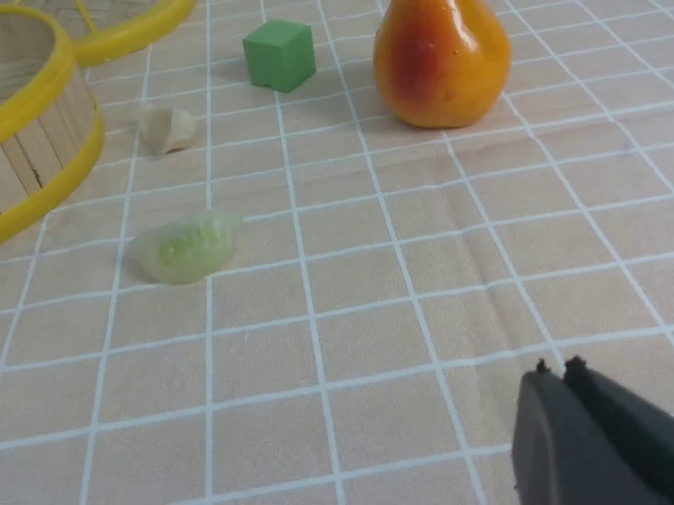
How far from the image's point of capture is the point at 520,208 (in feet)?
1.085

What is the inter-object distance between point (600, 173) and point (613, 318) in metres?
0.098

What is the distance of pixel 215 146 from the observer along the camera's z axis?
1.318 feet

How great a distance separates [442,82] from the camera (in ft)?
1.157

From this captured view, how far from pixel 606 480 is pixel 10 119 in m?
0.332

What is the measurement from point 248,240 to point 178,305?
5.3cm

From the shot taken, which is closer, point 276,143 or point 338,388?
point 338,388

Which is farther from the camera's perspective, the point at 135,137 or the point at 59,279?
the point at 135,137

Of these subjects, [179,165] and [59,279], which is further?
[179,165]

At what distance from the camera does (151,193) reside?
37.6cm

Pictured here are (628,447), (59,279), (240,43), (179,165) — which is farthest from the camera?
(240,43)

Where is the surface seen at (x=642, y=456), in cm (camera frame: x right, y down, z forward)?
(4.4, 3.0, 9.5)

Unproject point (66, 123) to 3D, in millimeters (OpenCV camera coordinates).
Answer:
(-159, -76, 367)

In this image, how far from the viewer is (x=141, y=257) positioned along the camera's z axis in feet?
1.092

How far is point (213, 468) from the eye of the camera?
0.800 feet

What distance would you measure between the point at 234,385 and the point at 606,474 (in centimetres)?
19.8

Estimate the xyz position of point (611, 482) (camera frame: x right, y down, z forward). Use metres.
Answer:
(0.038, 0.032, 0.091)

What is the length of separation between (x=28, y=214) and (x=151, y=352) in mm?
133

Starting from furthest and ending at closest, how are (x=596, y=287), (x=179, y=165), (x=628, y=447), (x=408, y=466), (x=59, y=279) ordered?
(x=179, y=165), (x=59, y=279), (x=596, y=287), (x=408, y=466), (x=628, y=447)

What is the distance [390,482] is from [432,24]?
233 mm

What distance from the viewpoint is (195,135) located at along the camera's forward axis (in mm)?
414

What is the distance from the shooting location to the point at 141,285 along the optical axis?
0.320 m

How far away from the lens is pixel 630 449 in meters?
0.097
